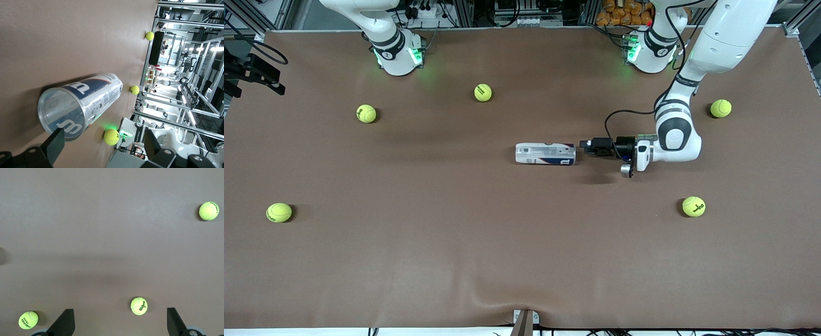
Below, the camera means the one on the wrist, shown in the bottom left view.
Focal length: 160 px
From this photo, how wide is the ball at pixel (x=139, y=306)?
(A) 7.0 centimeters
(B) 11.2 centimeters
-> A
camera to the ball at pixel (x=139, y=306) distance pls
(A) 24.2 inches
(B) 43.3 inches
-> A
